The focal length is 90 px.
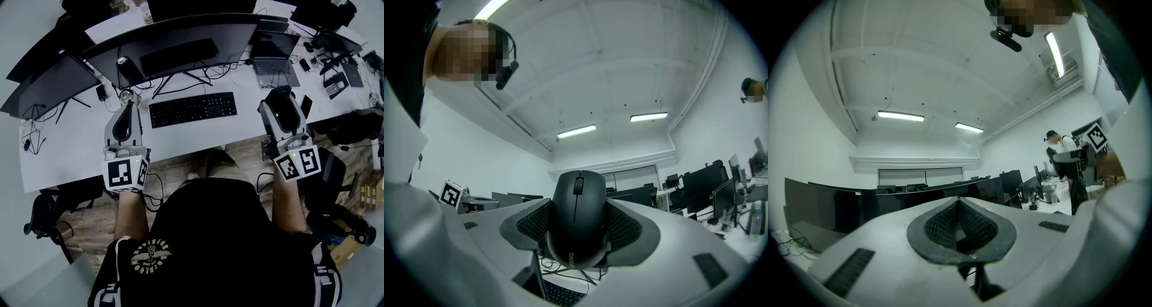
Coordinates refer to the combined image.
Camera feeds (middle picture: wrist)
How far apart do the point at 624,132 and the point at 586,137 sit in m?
1.58

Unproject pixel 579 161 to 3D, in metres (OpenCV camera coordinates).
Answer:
(-0.005, 0.331, 3.791)

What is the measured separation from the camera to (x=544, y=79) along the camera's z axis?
1653 millimetres

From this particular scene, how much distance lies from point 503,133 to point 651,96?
14.483 ft

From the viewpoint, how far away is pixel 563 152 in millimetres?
4124

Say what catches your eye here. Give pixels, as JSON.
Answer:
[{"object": "mouse", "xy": [577, 223]}]

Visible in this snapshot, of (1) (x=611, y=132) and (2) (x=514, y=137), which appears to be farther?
(1) (x=611, y=132)

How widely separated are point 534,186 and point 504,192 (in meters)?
1.05

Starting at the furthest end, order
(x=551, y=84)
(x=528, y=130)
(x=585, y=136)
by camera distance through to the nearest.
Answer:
(x=585, y=136) > (x=528, y=130) > (x=551, y=84)

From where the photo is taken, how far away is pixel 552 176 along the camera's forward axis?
3847mm

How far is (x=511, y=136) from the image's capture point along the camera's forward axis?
2.34 metres

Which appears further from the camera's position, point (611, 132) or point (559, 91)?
point (611, 132)

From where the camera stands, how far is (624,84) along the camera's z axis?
1817mm

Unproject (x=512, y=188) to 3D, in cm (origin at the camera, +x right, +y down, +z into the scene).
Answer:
(-171.0, 91.8, 195.7)

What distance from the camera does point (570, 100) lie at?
2.25m

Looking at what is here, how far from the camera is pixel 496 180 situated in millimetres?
1620

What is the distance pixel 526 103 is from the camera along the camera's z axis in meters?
2.17

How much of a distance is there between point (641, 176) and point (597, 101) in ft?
10.64
